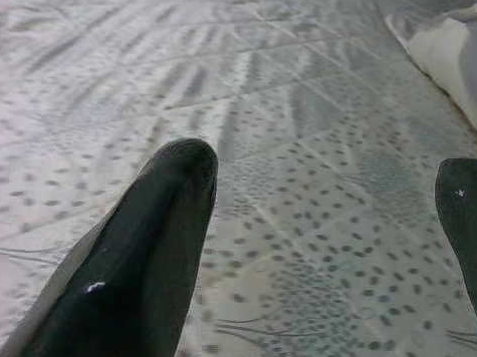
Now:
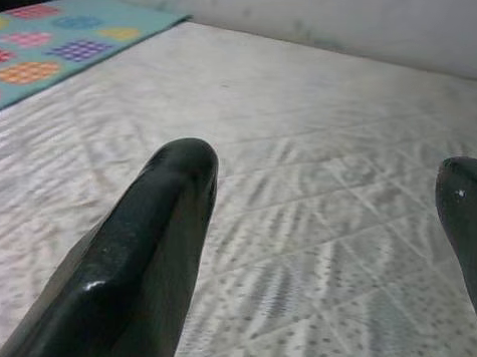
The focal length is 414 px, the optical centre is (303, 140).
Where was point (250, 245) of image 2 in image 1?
[160, 49]
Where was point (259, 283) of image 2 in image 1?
[172, 74]
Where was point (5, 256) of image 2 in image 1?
out of view
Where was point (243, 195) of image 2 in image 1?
[149, 15]
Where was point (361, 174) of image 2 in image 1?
[276, 13]
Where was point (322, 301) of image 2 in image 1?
[243, 88]
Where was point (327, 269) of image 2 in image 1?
[246, 69]
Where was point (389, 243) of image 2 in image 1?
[308, 56]
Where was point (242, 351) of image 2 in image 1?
[157, 116]
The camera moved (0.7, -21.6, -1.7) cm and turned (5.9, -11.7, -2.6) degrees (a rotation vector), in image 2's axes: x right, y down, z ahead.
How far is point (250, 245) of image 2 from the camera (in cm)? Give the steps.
In image 1: (160, 49)
Lens distortion: small
With the camera's turn undone = (160, 49) rotated by (-5.9, 11.7, 2.6) degrees = (254, 92)
Disparity in y = 92 − 245 = -153 px
Pixels from centre = 92 − 140 = -48 px
Depth = (focal length × move down − pixels from centre × move ahead) / disparity = (414 × (-21.6) − (-48) × (-1.7)) / (-153) = (-8942.4 − 81.6) / (-153) = -9024 / (-153) = 59.0 cm
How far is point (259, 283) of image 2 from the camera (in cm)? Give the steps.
In image 1: (172, 74)
Lens distortion: small
With the camera's turn undone = (172, 74) rotated by (-5.9, 11.7, 2.6) degrees = (263, 115)
Disparity in y = 115 − 283 = -168 px
Pixels from centre = 115 − 140 = -25 px
Depth = (focal length × move down − pixels from centre × move ahead) / disparity = (414 × (-21.6) − (-25) × (-1.7)) / (-168) = (-8942.4 − 42.5) / (-168) = -8984.9 / (-168) = 53.5 cm
